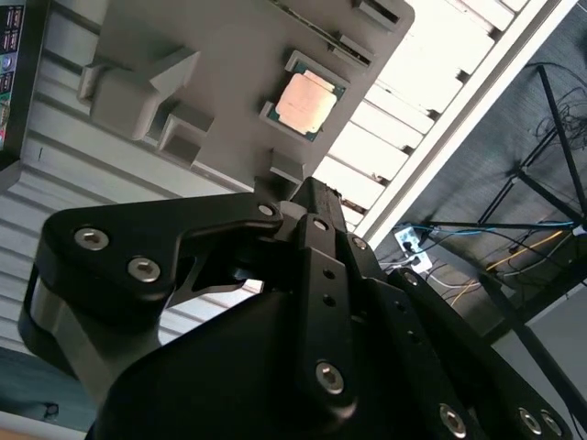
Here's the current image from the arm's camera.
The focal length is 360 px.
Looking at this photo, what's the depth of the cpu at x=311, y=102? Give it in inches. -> Looks like 12.2 inches.
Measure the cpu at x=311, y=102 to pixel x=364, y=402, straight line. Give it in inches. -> Approximately 10.9 inches.
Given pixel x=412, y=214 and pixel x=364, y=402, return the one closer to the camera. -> Should be pixel x=364, y=402.
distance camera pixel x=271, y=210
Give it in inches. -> Depth: 4.6 inches.
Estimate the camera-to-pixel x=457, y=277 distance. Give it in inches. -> It's 59.7 inches away.
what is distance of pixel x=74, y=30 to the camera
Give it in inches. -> It's roughly 11.7 inches from the lens.
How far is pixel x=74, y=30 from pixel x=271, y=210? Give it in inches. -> The distance is about 11.5 inches.
